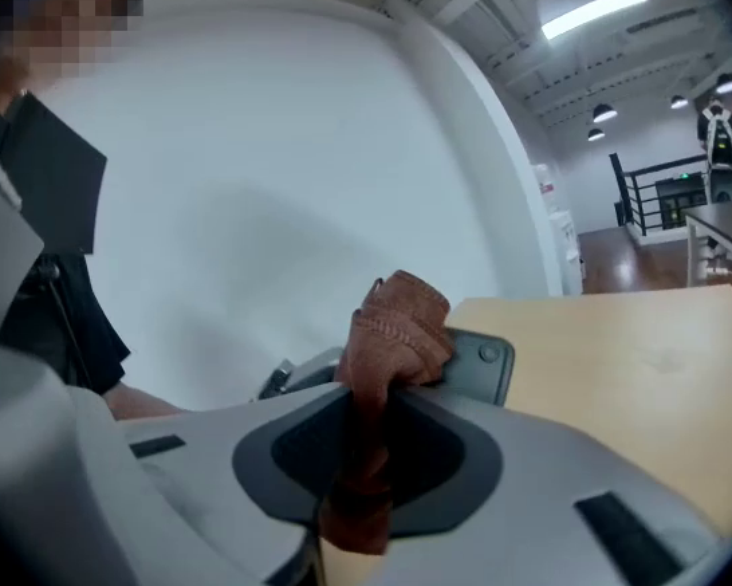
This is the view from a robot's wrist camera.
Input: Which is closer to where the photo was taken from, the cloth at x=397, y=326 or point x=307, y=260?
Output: cloth at x=397, y=326
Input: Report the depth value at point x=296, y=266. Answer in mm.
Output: 530
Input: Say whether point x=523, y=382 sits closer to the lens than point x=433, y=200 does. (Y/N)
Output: Y
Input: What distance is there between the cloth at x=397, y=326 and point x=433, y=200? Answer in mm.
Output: 876
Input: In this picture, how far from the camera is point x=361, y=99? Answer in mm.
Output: 650
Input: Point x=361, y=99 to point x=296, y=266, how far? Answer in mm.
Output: 778
